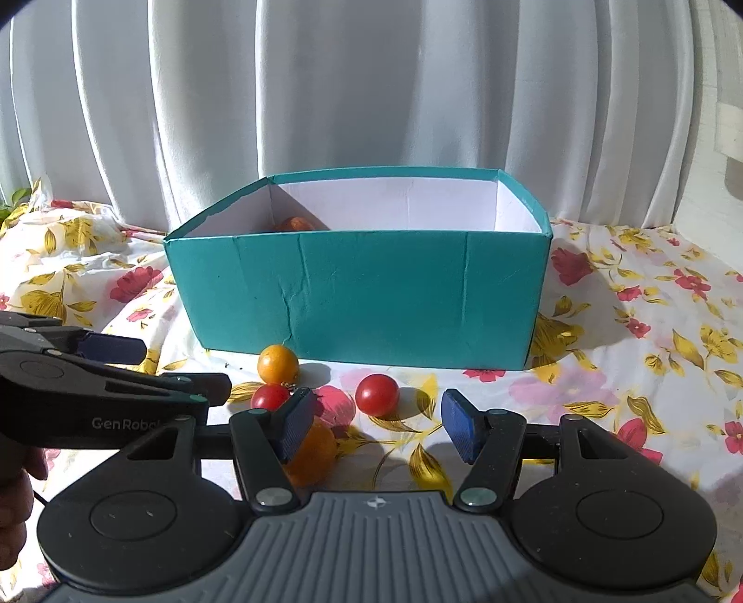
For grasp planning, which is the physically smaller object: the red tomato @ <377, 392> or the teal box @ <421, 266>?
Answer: The red tomato.
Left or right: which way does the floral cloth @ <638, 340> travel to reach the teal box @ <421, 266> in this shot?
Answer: Left.
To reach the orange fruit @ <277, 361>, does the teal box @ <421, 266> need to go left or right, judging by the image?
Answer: Left.
